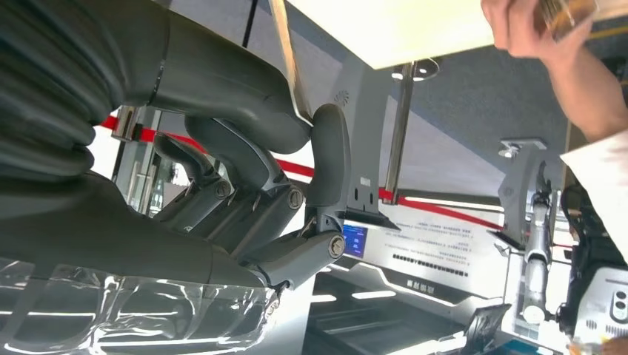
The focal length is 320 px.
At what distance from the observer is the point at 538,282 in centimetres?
176.2

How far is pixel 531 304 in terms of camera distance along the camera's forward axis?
1762 mm

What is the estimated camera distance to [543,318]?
172.0 cm

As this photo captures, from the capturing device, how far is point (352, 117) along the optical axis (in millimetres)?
1431

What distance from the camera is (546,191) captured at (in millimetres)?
1821

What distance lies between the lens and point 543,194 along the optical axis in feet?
5.959

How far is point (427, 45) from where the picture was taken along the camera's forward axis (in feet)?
1.620

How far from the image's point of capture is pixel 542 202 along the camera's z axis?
1793 millimetres
